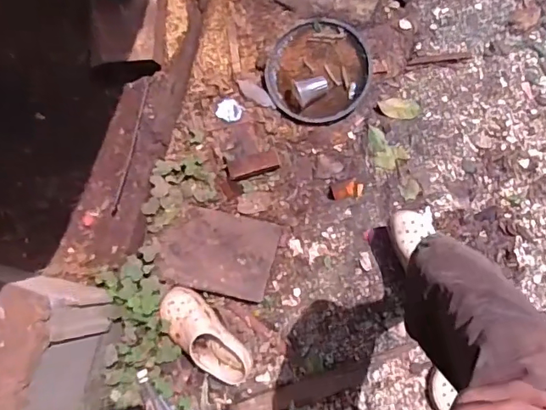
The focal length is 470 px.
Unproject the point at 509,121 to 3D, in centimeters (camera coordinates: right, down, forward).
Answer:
(66.6, -23.4, 125.7)

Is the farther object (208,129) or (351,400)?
(208,129)

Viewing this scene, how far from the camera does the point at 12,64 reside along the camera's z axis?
4.759ft

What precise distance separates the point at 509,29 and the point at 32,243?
1446 millimetres

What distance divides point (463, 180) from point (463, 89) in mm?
267

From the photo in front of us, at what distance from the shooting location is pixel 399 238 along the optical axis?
45.30 inches

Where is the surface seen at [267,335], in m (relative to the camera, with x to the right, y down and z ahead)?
(-0.010, 0.352, 1.283)

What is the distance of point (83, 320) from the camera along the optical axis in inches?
44.80

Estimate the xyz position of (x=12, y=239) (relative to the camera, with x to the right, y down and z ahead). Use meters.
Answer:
(-0.675, 0.094, 1.362)

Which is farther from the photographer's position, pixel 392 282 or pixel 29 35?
pixel 29 35

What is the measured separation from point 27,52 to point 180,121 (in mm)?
473

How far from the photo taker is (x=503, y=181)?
1.231 metres

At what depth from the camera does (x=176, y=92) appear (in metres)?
1.374

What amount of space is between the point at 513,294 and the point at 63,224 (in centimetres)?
117.7

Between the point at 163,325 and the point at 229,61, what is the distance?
75.6 centimetres

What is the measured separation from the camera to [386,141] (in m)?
1.315

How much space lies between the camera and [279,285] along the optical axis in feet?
4.243

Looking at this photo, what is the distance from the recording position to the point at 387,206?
1.282m

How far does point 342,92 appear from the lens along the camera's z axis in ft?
4.389

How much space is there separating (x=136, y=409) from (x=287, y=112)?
88.7cm
